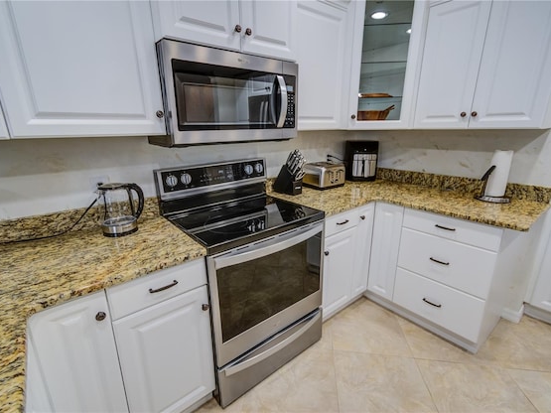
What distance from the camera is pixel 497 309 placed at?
1.83m

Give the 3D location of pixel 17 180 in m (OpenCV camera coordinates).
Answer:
(-1.12, -0.11, 1.18)

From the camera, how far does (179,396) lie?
1243mm

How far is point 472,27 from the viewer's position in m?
1.56

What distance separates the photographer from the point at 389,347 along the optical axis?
177 cm

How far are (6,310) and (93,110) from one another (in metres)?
0.72

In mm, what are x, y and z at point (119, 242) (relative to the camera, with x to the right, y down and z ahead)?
(-672, 157, 1183)

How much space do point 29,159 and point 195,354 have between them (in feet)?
3.70

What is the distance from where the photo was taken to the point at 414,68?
5.94 ft

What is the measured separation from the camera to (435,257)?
1717mm

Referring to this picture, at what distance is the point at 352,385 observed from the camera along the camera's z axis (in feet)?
4.99

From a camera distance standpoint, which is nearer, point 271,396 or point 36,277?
point 36,277

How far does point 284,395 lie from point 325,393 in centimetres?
22

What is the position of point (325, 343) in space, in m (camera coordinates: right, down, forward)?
(0.32, 0.89, 1.80)

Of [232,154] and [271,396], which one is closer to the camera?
[271,396]

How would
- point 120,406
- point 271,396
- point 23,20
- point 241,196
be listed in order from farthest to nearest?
point 241,196 > point 271,396 > point 120,406 > point 23,20

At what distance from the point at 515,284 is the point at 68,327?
101 inches

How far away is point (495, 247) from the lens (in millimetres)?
1466

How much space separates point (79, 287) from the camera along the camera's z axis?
0.87 m

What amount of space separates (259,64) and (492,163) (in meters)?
1.49

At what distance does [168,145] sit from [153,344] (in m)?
0.85

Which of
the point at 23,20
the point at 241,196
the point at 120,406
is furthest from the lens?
the point at 241,196

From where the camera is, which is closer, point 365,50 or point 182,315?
point 182,315
